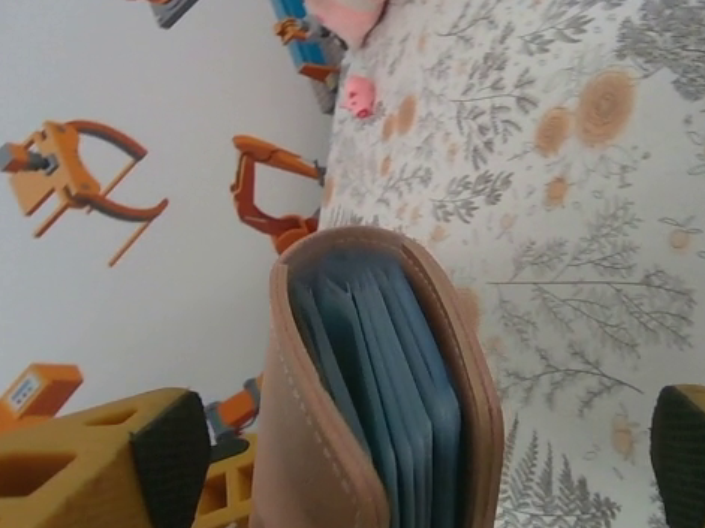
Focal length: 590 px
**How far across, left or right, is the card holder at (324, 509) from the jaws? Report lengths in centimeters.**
left by 1.5

